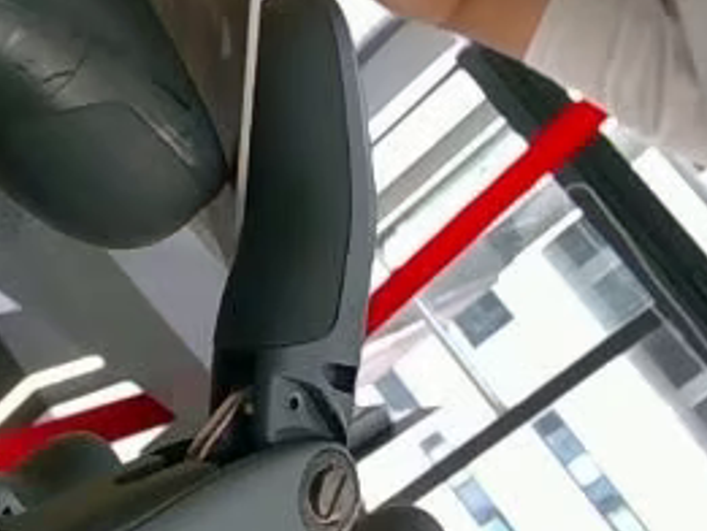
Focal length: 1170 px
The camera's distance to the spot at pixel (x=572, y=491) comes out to 426 centimeters.
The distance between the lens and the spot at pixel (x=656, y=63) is 88 centimeters.
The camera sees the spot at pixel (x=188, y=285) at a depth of 151 centimeters.
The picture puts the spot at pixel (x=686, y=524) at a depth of 413 centimeters.
